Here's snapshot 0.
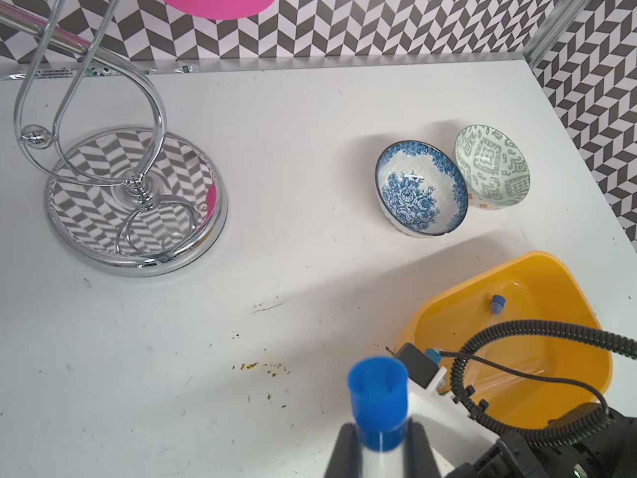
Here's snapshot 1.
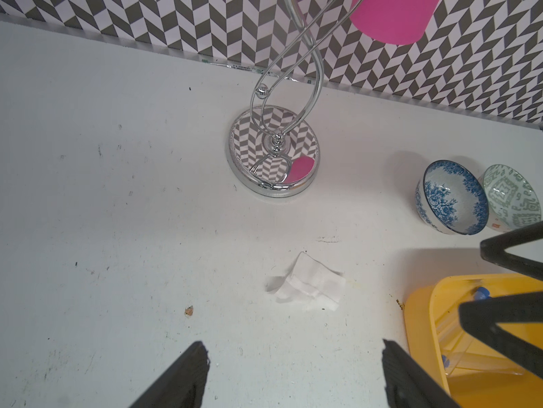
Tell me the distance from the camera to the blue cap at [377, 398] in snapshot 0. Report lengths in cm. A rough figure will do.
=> The scene depth at the blue cap at [377, 398] in snapshot 0 is 8 cm.
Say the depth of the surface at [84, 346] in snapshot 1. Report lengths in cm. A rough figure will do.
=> The distance from the camera to the surface at [84, 346] in snapshot 1 is 25 cm.
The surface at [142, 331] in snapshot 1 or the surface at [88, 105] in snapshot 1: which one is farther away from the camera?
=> Comparing the surface at [142, 331] in snapshot 1 with the surface at [88, 105] in snapshot 1, the object at greater depth is the surface at [88, 105] in snapshot 1.
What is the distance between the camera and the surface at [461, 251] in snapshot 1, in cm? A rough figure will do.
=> The surface at [461, 251] in snapshot 1 lies at roughly 38 cm from the camera.
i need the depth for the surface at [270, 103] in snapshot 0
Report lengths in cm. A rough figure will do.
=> From where the picture was taken, the surface at [270, 103] in snapshot 0 is about 44 cm away.
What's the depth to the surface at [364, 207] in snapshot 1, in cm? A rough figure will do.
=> The distance from the camera to the surface at [364, 207] in snapshot 1 is 38 cm.
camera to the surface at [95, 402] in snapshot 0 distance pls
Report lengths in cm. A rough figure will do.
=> The z-distance from the camera to the surface at [95, 402] in snapshot 0 is 30 cm.
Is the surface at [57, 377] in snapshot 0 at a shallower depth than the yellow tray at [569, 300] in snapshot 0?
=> yep
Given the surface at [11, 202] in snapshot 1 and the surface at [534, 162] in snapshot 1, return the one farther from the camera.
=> Of the surface at [11, 202] in snapshot 1 and the surface at [534, 162] in snapshot 1, the more distant from the viewpoint is the surface at [534, 162] in snapshot 1.
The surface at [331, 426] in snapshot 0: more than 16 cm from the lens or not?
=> yep
